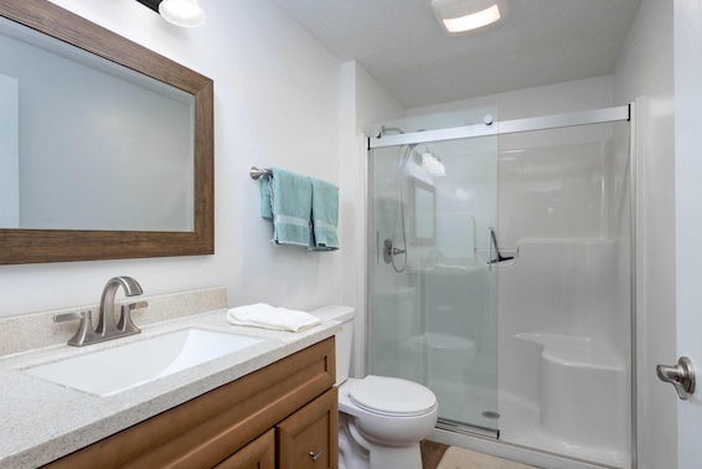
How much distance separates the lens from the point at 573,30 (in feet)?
6.33

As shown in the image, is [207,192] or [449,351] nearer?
[207,192]

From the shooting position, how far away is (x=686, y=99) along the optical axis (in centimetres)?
67

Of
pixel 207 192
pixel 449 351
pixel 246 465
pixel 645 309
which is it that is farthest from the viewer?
pixel 449 351

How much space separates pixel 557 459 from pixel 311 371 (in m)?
1.57

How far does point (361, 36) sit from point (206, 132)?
3.85 ft

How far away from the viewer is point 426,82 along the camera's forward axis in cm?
266

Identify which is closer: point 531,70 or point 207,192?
point 207,192

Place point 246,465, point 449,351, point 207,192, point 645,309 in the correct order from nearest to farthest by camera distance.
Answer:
point 246,465
point 207,192
point 645,309
point 449,351

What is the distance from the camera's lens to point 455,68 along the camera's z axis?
2.42 metres

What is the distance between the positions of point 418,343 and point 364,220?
90 centimetres

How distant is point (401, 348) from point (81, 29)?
2.21 metres

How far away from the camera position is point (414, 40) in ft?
6.83

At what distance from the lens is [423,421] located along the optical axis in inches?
60.8

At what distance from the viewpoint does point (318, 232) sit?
1836 millimetres

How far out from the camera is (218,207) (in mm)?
1505

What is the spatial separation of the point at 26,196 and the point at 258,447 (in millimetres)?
886

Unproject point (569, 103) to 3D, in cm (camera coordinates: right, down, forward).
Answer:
(165, -99, 261)

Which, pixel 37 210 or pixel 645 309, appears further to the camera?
pixel 645 309

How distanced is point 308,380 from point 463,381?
144 centimetres

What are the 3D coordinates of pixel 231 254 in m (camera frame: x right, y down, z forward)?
(-0.51, 0.09, 1.55)

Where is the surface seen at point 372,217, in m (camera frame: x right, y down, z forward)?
(0.15, -0.11, 2.43)

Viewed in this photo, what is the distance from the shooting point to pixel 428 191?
92.0 inches
